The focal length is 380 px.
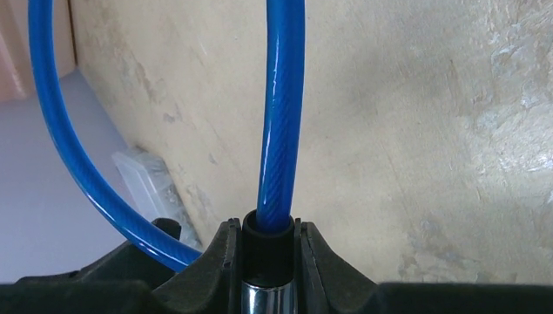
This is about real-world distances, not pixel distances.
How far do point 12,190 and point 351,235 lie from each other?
2.111 ft

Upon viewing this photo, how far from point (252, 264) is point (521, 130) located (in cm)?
13.6

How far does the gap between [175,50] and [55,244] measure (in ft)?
1.63

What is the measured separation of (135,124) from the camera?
63.5 centimetres

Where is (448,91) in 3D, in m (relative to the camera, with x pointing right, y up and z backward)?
(0.085, 0.033, -0.188)

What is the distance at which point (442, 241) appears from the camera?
24.0 centimetres

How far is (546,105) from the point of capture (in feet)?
0.52

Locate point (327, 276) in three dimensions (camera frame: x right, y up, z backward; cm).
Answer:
(1.2, -2.7, -8.7)

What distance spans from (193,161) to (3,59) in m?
0.34

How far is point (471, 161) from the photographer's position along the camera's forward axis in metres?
0.20

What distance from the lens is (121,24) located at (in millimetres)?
467

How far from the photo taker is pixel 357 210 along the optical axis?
0.29 meters

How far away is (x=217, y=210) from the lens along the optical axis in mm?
534

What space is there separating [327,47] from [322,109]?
46 mm

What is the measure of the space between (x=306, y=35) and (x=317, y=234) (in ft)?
0.51

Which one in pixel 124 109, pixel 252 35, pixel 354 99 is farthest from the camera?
pixel 124 109

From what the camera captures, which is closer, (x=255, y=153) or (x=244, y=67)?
(x=244, y=67)

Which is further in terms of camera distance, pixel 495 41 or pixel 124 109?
pixel 124 109

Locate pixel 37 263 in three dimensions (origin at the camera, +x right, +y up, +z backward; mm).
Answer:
(-424, -189, -663)

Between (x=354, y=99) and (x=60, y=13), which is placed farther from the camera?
(x=60, y=13)

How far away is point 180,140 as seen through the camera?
0.51m

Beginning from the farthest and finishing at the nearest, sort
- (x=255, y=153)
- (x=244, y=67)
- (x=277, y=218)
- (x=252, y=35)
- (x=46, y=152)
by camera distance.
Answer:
(x=46, y=152) → (x=255, y=153) → (x=244, y=67) → (x=252, y=35) → (x=277, y=218)

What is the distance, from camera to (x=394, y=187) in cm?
24.9
